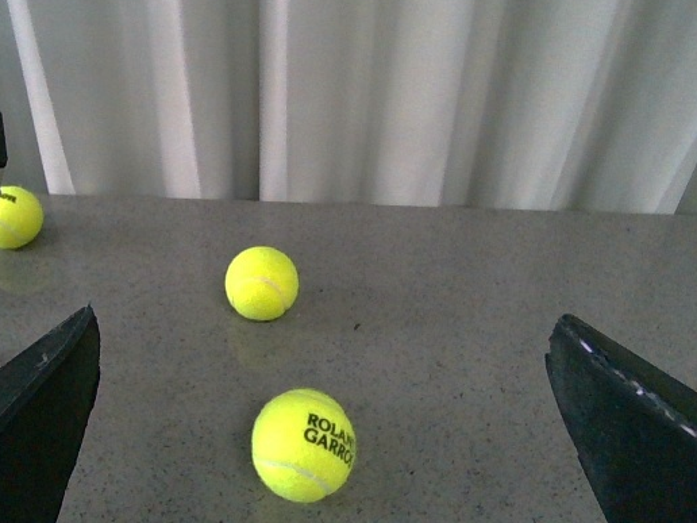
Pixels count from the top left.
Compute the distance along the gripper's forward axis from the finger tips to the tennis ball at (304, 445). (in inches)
around 5.4 inches

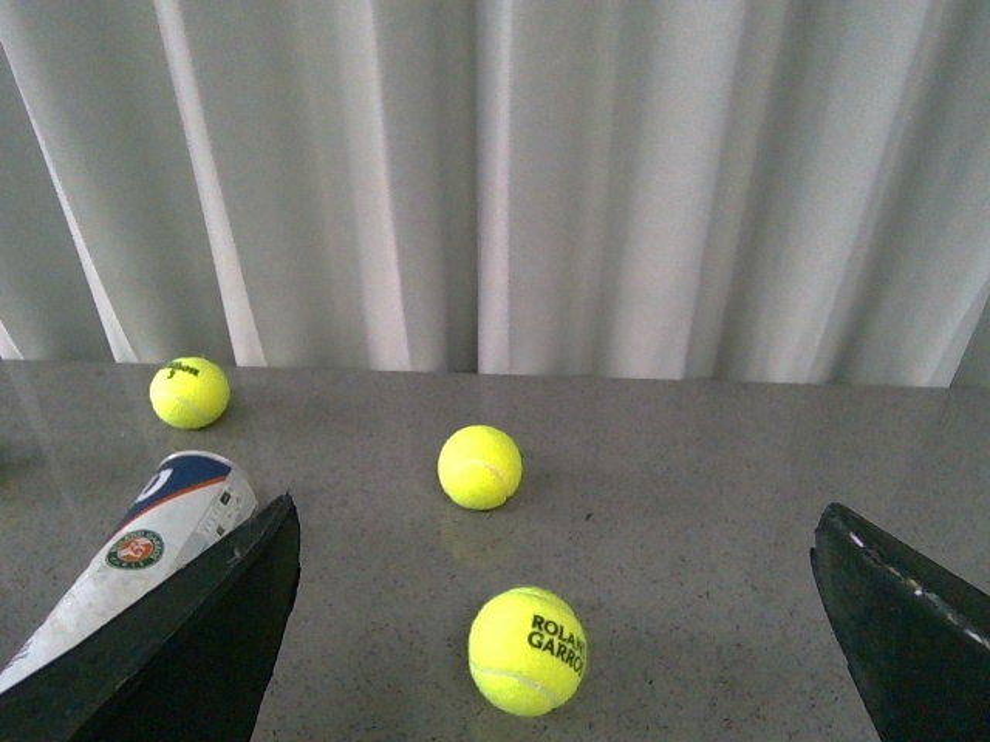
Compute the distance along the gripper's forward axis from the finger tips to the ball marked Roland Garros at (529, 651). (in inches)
around 5.4 inches

